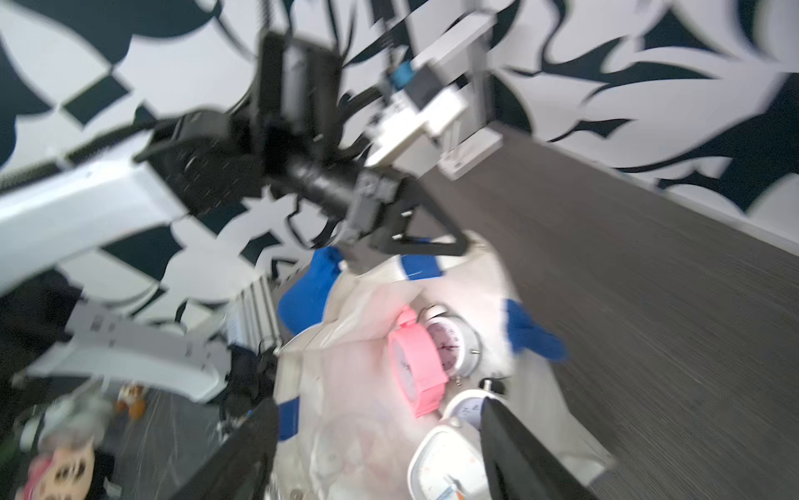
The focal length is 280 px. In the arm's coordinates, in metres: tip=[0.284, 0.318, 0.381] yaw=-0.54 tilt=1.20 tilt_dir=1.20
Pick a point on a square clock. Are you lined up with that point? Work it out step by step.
Square clock: at (444, 468)
Where the gripper would land if lowered straight down: (503, 481)
Error right in the image ≈ -0.038 m
Error up in the image ≈ 0.004 m
Image right, in the arm's axes = (cos(yaw), sin(yaw)) = (cos(-0.54), sin(-0.54)) = (0.858, -0.514)
Image up, in the arm's axes = (-sin(yaw), cos(yaw)) = (0.514, 0.858)
Move = error right · image right + error up · image up = -0.038 · (0.858, -0.514) + 0.004 · (0.514, 0.858) = (-0.031, 0.023) m
New position = tip + move = (0.284, 0.318) + (-0.031, 0.023) = (0.253, 0.341) m
Distance to move = √((-0.031)² + 0.023²) = 0.039 m
Lined up (within 0.02 m)? 0.039 ≥ 0.02, so no
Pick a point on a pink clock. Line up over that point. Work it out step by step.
Pink clock: at (415, 364)
Where the gripper would land if lowered straight down: (503, 481)
Error right in the image ≈ -0.072 m
Error up in the image ≈ 0.108 m
Image right, in the arm's axes = (cos(yaw), sin(yaw)) = (cos(-0.54), sin(-0.54)) = (0.858, -0.514)
Image up, in the arm's axes = (-sin(yaw), cos(yaw)) = (0.514, 0.858)
Move = error right · image right + error up · image up = -0.072 · (0.858, -0.514) + 0.108 · (0.514, 0.858) = (-0.006, 0.130) m
New position = tip + move = (0.284, 0.318) + (-0.006, 0.130) = (0.278, 0.448) m
Distance to move = √((-0.006)² + 0.130²) = 0.130 m
Lined up before the move (within 0.02 m)? 0.130 ≥ 0.02, so no
